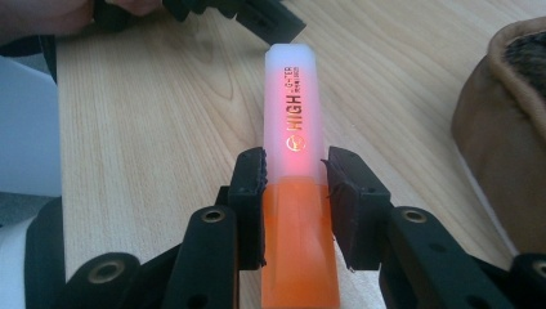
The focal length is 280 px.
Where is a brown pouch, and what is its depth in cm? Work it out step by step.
Location: (498, 117)
Endpoints: (498, 31), (498, 228)
Size in pixels = 228 - 31 = 197 px
True size ≈ 8.5 cm
Distance from the camera = focal length × true size / size in pixels = 280 × 8.5 / 197 = 12.1 cm
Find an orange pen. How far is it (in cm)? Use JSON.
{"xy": [298, 272], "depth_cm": 7.6}
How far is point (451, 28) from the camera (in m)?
0.196
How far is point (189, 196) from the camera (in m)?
0.135
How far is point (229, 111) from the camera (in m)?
0.165
